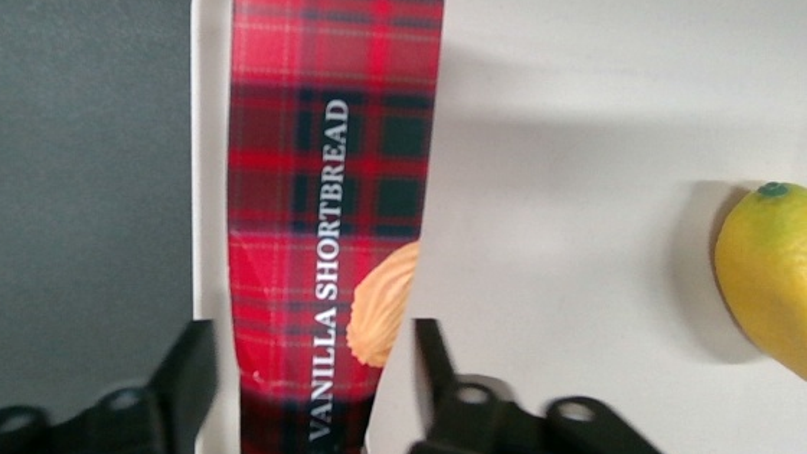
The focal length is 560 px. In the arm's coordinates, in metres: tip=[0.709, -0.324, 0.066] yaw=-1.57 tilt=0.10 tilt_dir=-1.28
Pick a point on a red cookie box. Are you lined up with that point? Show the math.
Red cookie box: pixel (333, 224)
Where the gripper would land: (308, 337)
Error right in the picture ≈ 0.005 m
Error up in the picture ≈ 0.046 m
Picture right, in the arm's axes = (cos(yaw), sin(yaw)) = (cos(-1.57), sin(-1.57)) = (0.001, -1.000)
Picture up, in the arm's axes = (-sin(yaw), cos(yaw)) = (1.000, 0.001)
Move = error right × picture right + error up × picture up = 0.005 × (0.001, -1.000) + 0.046 × (1.000, 0.001) = (0.046, -0.005) m
New position = tip + move = (0.709, -0.324) + (0.046, -0.005) = (0.755, -0.329) m
Length of the move = √(0.046² + (-0.005)²) = 0.046 m
Lined up (within 0.02 m)? 0.046 ≥ 0.02, so no
